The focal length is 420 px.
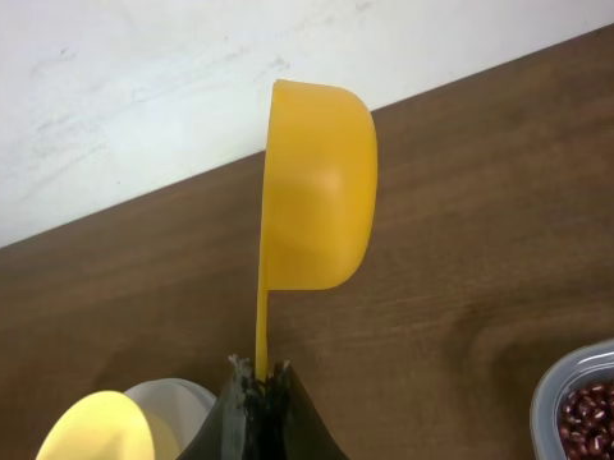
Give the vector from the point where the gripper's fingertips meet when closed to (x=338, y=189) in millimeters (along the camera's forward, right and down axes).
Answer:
(7, 16, -44)

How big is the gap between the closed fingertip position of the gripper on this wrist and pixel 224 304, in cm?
32.3

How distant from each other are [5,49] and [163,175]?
211 mm

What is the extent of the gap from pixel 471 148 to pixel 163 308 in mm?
344

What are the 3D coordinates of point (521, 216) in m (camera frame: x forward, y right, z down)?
(0.338, 0.166, -0.010)

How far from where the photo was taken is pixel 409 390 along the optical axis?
1.003 ft

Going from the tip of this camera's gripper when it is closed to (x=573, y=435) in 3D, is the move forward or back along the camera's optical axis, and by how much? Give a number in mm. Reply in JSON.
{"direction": "forward", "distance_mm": 122}

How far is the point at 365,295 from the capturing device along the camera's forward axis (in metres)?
0.35

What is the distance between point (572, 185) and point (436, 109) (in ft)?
0.47

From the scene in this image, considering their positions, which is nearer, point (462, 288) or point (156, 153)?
point (462, 288)

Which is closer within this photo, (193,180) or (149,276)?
(149,276)

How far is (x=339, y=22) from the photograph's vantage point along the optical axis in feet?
1.21

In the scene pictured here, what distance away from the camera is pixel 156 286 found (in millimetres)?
455

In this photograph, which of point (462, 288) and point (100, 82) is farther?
point (100, 82)

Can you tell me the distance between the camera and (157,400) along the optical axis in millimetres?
329

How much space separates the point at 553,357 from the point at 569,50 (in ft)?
0.93

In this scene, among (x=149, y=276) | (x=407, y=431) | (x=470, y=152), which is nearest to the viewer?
(x=407, y=431)

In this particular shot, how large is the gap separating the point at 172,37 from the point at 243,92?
8.7 cm

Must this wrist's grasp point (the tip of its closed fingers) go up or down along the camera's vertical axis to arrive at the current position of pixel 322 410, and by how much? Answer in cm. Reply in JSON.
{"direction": "down", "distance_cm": 10.4}

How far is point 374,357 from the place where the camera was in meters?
0.33

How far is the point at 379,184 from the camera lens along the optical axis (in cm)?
40.6

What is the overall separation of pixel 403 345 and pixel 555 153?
0.656ft

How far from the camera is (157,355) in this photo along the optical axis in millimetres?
406

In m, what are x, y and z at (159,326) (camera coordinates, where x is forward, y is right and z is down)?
(0.425, -0.156, 0.102)

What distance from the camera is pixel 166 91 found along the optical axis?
41.5 centimetres

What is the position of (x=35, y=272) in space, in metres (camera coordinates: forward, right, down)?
(0.563, -0.392, 0.062)

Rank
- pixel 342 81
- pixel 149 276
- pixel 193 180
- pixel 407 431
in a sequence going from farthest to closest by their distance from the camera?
pixel 193 180 > pixel 149 276 > pixel 342 81 > pixel 407 431
